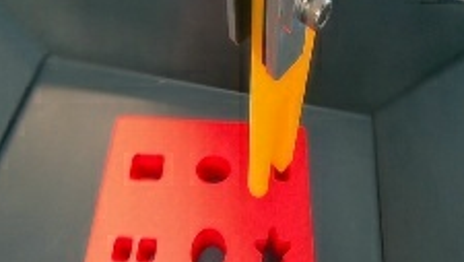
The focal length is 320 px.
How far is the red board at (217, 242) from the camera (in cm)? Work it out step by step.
Real size ~ 22.8 cm
Edge pixels: (89, 242), (312, 242)
Size in the image = 312 - 89 = 223 px
Depth = focal length * real size / size in the image = 320 * 22.8 / 223 = 32.7 cm
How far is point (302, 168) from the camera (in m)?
0.372
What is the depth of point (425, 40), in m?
0.394
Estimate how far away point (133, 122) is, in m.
0.385
